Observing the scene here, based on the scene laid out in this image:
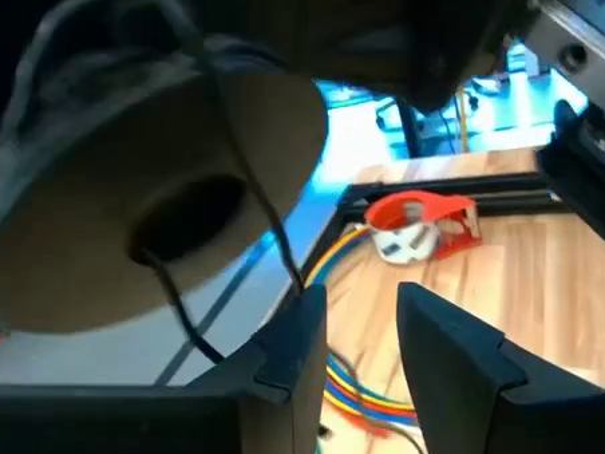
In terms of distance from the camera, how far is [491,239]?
1.704 ft

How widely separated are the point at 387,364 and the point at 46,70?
40.9cm

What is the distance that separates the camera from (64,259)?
6.5 centimetres

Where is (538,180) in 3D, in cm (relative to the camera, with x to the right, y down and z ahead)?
(30.1, -6.0, 54.2)

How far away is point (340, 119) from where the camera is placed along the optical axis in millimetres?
3447

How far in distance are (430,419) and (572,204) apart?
6.7cm

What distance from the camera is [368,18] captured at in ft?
0.324

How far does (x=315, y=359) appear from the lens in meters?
0.076

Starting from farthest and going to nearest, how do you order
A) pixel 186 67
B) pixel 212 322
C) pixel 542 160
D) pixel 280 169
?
pixel 212 322 > pixel 542 160 > pixel 280 169 > pixel 186 67

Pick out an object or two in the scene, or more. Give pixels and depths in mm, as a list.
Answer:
- red tape dispenser (419, 229): 511 mm
- tan cardboard spool (111, 190): 61 mm

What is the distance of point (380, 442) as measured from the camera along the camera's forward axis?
0.363 m

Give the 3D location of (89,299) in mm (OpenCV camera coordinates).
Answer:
(-37, 13, 76)

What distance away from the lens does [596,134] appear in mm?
107

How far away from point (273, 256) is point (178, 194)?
2.200m

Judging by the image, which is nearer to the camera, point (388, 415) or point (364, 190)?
point (388, 415)

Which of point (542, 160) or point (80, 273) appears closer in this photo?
point (80, 273)

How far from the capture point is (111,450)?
36 millimetres

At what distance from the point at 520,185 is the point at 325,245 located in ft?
0.885
